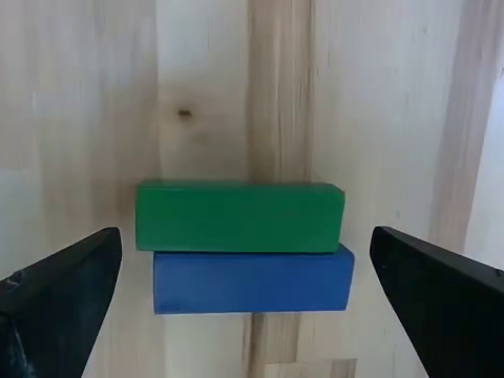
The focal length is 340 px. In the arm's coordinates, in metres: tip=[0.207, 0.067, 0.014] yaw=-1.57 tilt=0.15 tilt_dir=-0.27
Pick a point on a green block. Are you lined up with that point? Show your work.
Green block: at (239, 216)
Spot straight below the gripper: (249, 230)
Error right in the image ≈ -0.003 m
Error up in the image ≈ 0.005 m
Image right, in the arm's axes = (cos(yaw), sin(yaw)) = (cos(-1.57), sin(-1.57)) = (0.001, -1.000)
Image up, in the arm's axes = (-sin(yaw), cos(yaw)) = (1.000, 0.001)
Move = error right × image right + error up × image up = -0.003 × (0.001, -1.000) + 0.005 × (1.000, 0.001) = (0.005, 0.003) m
Target = tip + move = (0.207, 0.067) + (0.005, 0.003) = (0.212, 0.070) m
Distance to move = √(0.005² + 0.003²) = 0.006 m
Lined up (within 0.02 m)? 0.006 < 0.02, so yes
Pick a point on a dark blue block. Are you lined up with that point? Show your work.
Dark blue block: at (252, 280)
Spot straight below the gripper: (249, 230)
Error right in the image ≈ 0.001 m
Error up in the image ≈ -0.020 m
Image right, in the arm's axes = (cos(yaw), sin(yaw)) = (cos(-1.57), sin(-1.57)) = (0.001, -1.000)
Image up, in the arm's axes = (-sin(yaw), cos(yaw)) = (1.000, 0.001)
Move = error right × image right + error up × image up = 0.001 × (0.001, -1.000) + (-0.020) × (1.000, 0.001) = (-0.020, -0.001) m
Target = tip + move = (0.207, 0.067) + (-0.020, -0.001) = (0.187, 0.066) m
Distance to move = √((-0.020)² + (-0.001)²) = 0.02002 m
Lined up (within 0.02 m)? 0.02002 ≥ 0.02, so no
